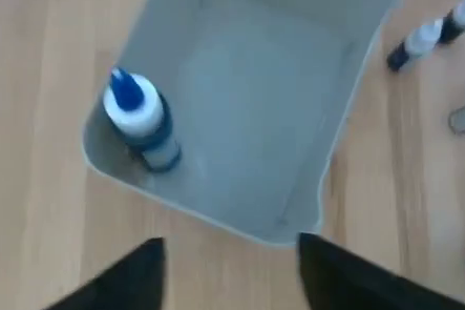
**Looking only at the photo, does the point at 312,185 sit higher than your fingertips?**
Yes.

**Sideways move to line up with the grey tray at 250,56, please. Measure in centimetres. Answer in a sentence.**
The TCP must translate sideways to align with the grey tray, by 3.1 cm right.

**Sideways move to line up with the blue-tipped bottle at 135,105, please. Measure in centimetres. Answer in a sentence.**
The TCP must translate sideways to align with the blue-tipped bottle at 135,105, by 4.1 cm left.

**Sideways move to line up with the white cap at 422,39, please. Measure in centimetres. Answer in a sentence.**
The TCP must translate sideways to align with the white cap at 422,39, by 14.7 cm right.

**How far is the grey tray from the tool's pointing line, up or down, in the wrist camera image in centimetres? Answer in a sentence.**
Looking through the wrist camera, the vertical separation between the gripper's forward line and the grey tray is 5.9 cm up.

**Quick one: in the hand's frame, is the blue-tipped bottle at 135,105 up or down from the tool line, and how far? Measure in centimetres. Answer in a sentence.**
The TCP, moving up or down in the gripper's own frame to center on the blue-tipped bottle at 135,105, needs to go 3.5 cm up.

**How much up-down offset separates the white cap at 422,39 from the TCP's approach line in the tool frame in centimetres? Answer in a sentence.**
In the gripper frame, the vertical correction needed to align with the white cap at 422,39 is 7.1 cm up.

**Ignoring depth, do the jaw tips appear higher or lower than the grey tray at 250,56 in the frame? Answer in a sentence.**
The jaw tips are lower in the frame.

